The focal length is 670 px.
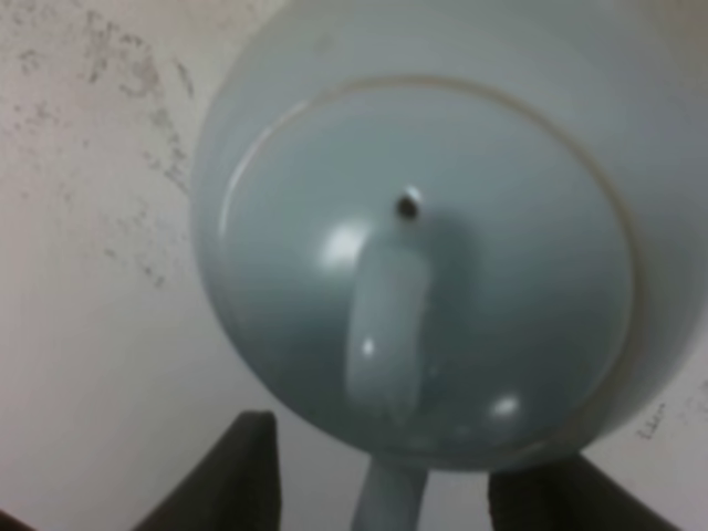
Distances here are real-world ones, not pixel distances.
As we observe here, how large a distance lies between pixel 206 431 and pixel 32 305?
6.4cm

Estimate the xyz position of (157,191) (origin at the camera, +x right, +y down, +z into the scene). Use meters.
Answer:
(-0.050, -0.019, 0.172)

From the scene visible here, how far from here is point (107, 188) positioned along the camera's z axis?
0.576 feet

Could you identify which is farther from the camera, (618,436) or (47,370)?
(47,370)

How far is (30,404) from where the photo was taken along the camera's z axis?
0.735ft

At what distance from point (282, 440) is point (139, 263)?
0.065 meters

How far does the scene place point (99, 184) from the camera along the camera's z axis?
0.576 ft

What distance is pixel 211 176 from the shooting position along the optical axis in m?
0.164

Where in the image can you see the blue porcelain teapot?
[420,245]

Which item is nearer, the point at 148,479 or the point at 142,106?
the point at 142,106

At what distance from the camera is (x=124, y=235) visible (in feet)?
0.593

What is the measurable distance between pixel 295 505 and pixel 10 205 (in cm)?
12.0

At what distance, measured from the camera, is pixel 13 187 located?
0.185 meters

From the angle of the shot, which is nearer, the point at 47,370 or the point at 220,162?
the point at 220,162

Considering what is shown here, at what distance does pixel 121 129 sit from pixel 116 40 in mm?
21

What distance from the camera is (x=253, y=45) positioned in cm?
14.8

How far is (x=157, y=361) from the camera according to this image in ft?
0.651

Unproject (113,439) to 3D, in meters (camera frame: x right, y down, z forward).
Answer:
(-0.079, 0.056, 0.220)
